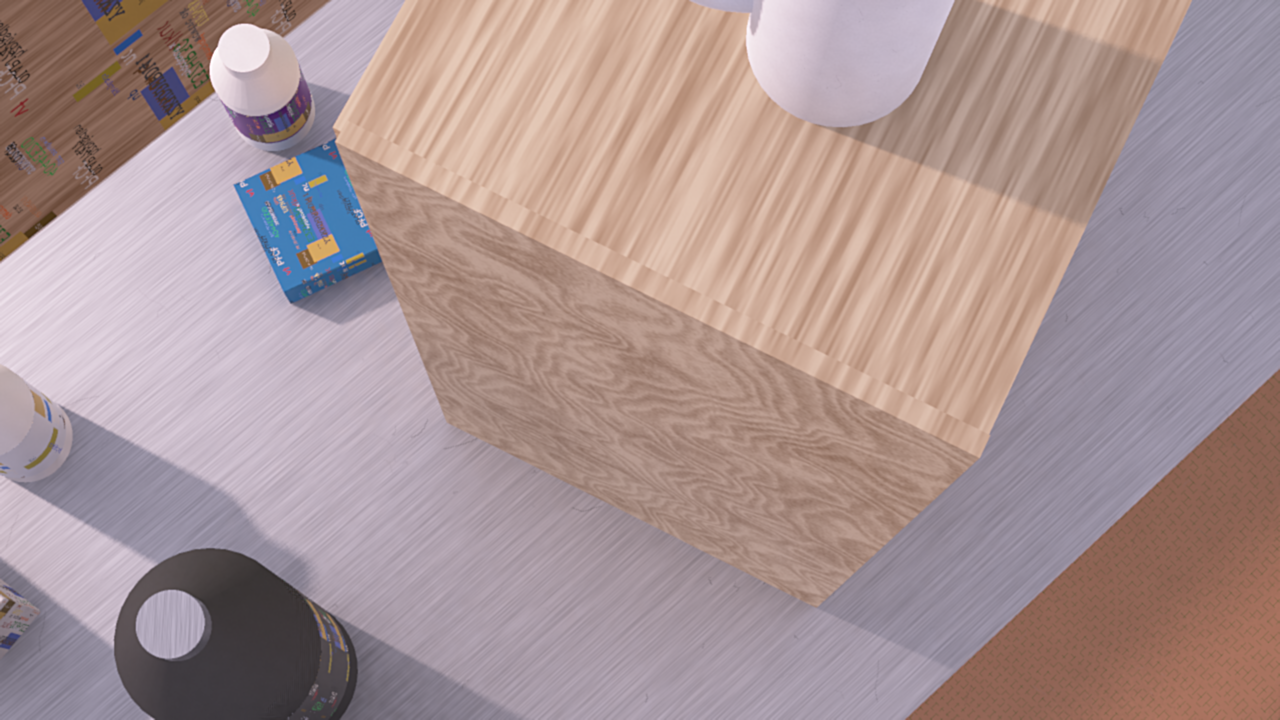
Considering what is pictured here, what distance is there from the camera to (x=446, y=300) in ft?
2.762

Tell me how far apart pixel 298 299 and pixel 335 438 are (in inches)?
3.60

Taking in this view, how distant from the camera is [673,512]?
3.548ft

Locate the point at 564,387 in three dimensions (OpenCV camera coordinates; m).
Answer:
(-0.035, 0.013, 0.896)

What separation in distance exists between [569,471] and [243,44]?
315mm

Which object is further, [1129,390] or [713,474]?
[1129,390]

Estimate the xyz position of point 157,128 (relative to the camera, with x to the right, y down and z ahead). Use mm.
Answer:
(-508, -244, 2013)

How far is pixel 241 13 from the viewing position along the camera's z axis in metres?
1.944

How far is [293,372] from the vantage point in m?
1.183

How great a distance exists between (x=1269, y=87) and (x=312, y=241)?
2.041 ft

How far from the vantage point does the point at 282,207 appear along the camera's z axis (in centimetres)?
117.9

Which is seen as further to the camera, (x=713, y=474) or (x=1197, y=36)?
(x=1197, y=36)

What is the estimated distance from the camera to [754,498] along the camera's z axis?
3.038ft

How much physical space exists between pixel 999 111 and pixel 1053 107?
0.020 metres

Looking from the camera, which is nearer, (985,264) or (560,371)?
(985,264)

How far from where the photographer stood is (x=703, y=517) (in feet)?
3.440

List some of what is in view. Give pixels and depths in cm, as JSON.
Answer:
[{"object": "box", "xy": [309, 221], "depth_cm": 117.7}]

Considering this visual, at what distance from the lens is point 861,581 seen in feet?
3.810
